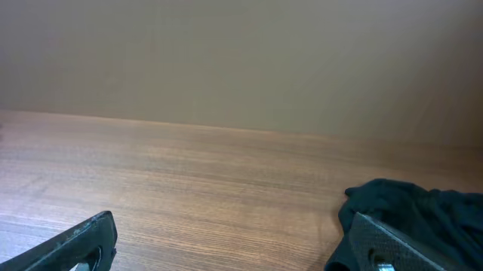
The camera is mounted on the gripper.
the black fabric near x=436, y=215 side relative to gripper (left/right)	right
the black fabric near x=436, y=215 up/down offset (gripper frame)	down: 5.7 in
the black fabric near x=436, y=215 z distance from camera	11.8 in
